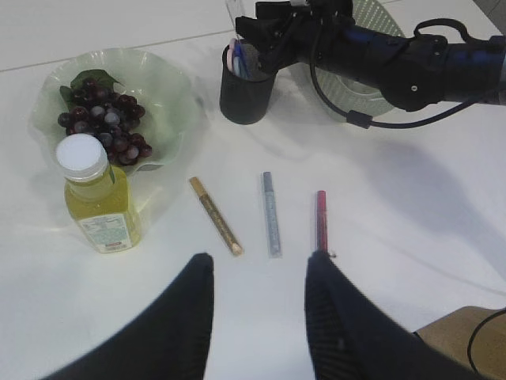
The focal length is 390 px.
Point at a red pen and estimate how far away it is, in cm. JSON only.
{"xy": [322, 245], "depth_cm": 53.7}
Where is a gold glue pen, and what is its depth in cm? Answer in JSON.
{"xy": [206, 201], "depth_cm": 54.6}
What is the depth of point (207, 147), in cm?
59.9
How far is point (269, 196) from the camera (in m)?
0.564
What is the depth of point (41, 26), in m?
0.659
